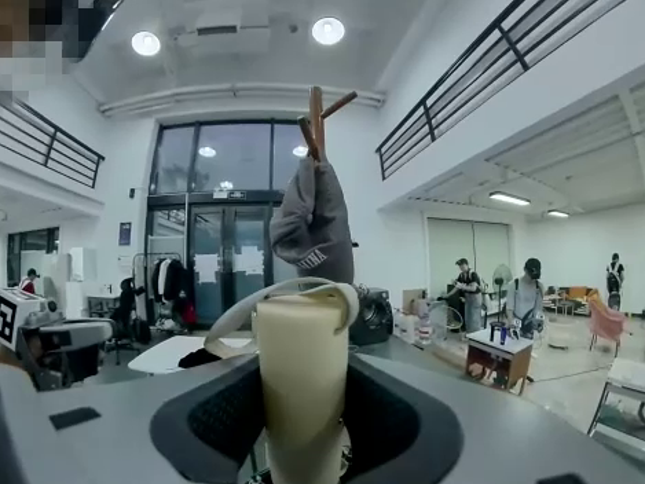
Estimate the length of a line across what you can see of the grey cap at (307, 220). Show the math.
Actual size ≈ 12.6 cm
Opposite edges: (271, 220), (347, 220)
Size in pixels = 347 − 271 = 76 px
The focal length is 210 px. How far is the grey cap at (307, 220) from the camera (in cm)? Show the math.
Depth = focal length × actual size ÷ size in pixels = 210 × 12.6 ÷ 76 = 34.8 cm
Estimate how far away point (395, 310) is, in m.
3.502
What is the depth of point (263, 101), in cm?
352.6
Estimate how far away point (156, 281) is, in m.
2.937
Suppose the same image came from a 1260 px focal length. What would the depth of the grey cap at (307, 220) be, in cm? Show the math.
Depth = focal length × actual size ÷ size in pixels = 1260 × 12.6 ÷ 76 = 208.9 cm
